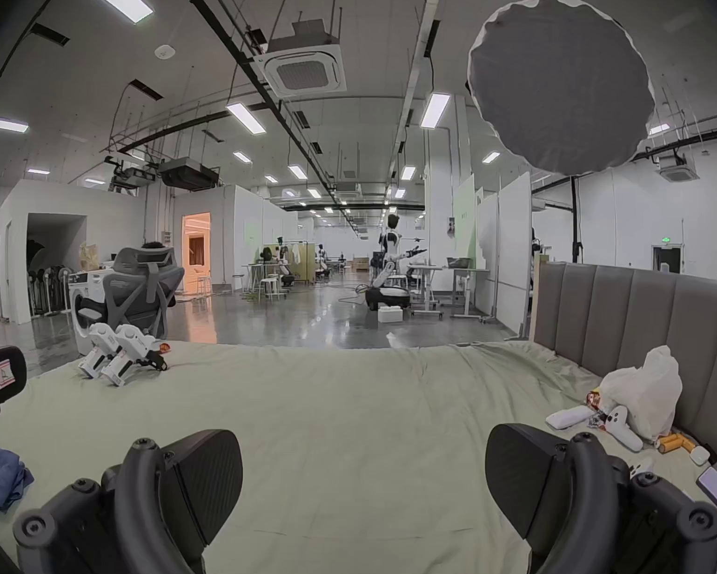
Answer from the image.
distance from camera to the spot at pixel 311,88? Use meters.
2.958 m.
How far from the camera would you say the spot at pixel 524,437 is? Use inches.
2.8 in.
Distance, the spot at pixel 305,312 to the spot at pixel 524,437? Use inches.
165.8 in.
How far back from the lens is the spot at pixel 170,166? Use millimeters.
5103 mm.
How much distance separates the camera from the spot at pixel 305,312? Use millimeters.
4170 mm.
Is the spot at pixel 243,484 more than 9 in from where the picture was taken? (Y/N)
Y.
